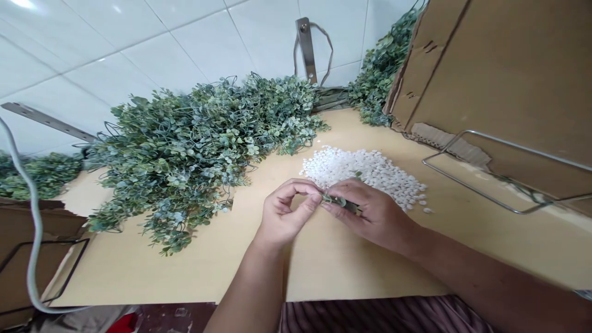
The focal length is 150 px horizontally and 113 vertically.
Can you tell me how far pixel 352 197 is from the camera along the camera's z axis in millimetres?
161

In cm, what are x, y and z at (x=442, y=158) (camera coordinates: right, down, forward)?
(28.8, -2.3, 27.5)

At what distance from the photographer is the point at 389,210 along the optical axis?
147mm

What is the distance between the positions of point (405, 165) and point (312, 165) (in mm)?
181

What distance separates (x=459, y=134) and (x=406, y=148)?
8.2cm

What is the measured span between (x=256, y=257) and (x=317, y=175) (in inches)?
8.06

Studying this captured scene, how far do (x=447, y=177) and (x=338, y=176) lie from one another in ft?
0.583

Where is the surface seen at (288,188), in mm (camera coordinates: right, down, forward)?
(-4, 36, 180)

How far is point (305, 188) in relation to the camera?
7.09 inches

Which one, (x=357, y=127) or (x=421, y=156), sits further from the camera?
(x=357, y=127)

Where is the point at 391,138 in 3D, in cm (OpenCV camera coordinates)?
(23.6, -8.7, 34.0)

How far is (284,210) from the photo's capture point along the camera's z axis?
174 mm

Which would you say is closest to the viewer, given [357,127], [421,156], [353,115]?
[421,156]

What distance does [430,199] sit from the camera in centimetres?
23.3

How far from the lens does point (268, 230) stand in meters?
0.170

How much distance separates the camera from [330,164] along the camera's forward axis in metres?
0.313

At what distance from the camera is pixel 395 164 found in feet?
0.938

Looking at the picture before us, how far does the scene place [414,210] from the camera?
22.7cm

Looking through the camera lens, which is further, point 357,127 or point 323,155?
point 357,127

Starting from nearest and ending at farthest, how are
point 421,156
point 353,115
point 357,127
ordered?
point 421,156 < point 357,127 < point 353,115

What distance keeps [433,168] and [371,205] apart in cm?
21.7

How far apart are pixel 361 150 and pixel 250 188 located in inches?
10.99
